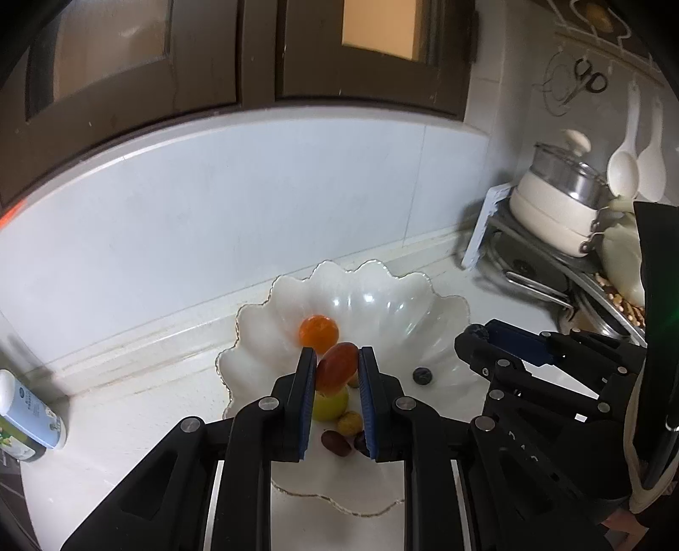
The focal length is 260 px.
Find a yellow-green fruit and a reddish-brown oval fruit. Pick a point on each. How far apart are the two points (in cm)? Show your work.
Yellow-green fruit: at (329, 408), depth ~ 22.2 cm
Reddish-brown oval fruit: at (338, 366), depth ~ 11.6 cm
Difference across the image ~ 7.5 cm
Depth difference = 22.2 - 11.6 = 10.6 cm
Distance = sqrt(difference across the image**2 + depth difference**2) = sqrt(7.5**2 + 10.6**2) = 13.0 cm
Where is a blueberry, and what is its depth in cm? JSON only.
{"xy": [423, 375], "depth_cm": 27.1}
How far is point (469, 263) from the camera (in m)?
0.43
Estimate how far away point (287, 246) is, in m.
0.30
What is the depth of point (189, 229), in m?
0.22
